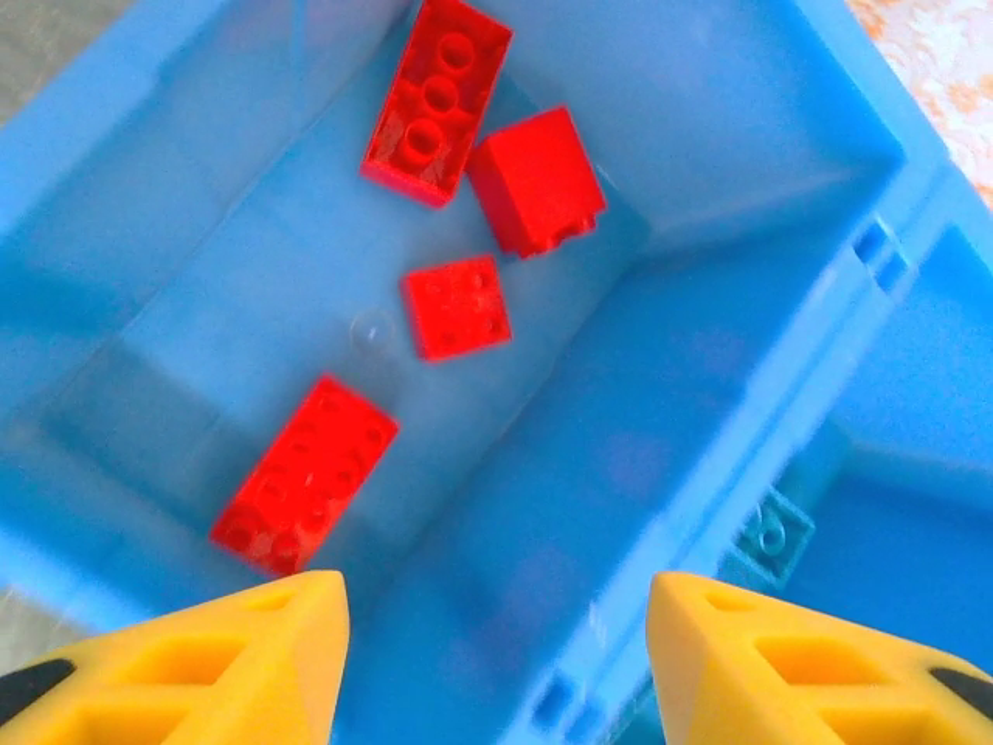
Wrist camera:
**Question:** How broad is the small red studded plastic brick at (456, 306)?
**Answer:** The width of the small red studded plastic brick at (456, 306) is 1.3 inches.

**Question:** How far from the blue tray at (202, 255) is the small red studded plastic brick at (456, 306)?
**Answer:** In the real scene, the small red studded plastic brick at (456, 306) and the blue tray at (202, 255) are separated by 3.4 inches, point to point.

